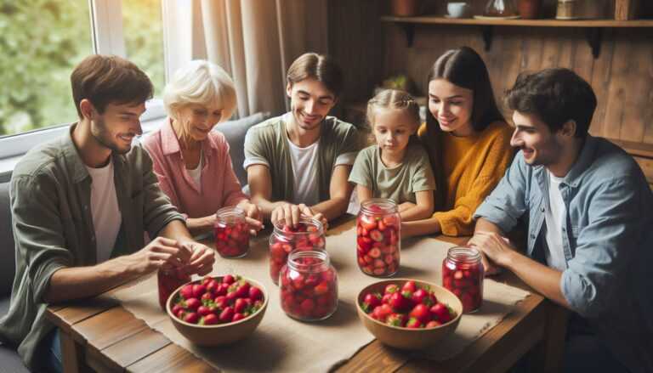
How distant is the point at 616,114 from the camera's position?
10.1 feet

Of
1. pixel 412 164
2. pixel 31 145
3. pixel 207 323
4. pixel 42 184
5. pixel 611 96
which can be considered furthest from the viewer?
pixel 611 96

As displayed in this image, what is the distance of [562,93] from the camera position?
1.52 metres

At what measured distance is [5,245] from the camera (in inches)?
76.4

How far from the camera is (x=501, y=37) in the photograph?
3.39m

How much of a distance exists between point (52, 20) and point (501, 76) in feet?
7.63

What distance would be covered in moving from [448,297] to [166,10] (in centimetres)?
215

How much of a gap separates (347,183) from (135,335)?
39.0 inches

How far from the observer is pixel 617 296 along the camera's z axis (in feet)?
5.10

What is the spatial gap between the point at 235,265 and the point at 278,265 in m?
0.17

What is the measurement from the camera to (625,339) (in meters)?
1.60

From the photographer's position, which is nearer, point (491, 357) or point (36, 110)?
point (491, 357)

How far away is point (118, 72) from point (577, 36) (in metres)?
2.45

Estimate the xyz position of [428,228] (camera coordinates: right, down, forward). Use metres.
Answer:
(0.30, 0.12, 1.78)

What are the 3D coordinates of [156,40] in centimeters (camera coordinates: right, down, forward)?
(-83, -72, 298)

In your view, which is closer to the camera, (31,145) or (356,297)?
(356,297)

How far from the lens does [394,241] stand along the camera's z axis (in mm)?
1506

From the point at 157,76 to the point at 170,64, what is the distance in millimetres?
111

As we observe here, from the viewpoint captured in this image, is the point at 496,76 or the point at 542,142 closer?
the point at 542,142

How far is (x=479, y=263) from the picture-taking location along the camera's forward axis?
4.42ft

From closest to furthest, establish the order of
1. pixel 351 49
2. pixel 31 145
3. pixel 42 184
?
pixel 42 184 < pixel 31 145 < pixel 351 49

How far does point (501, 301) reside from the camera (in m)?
1.41

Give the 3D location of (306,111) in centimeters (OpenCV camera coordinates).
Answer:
(-7, -25, 201)
